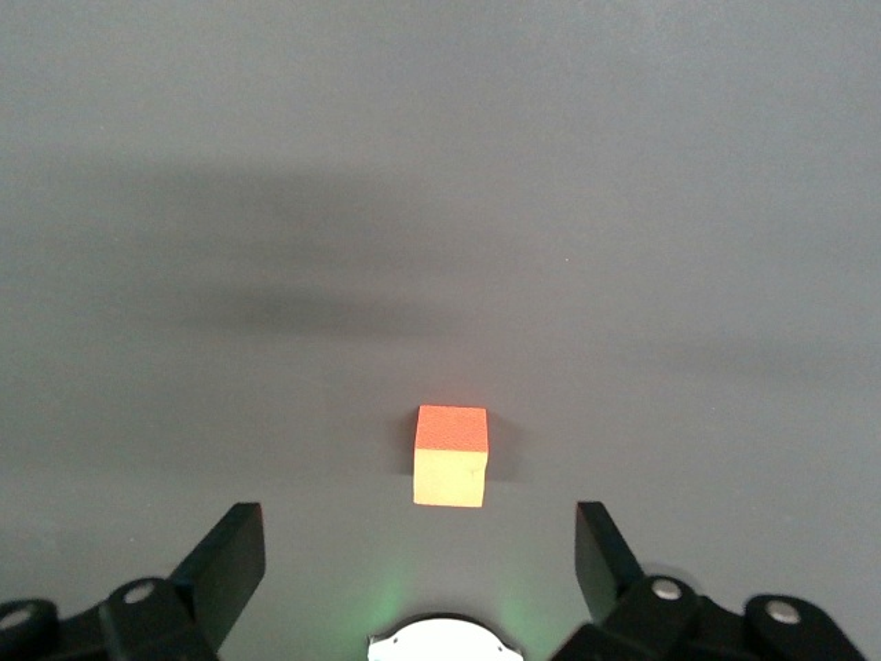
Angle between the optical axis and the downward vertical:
28°
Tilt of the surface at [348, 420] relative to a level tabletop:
0°
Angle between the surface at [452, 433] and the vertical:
2°
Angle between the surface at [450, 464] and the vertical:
89°
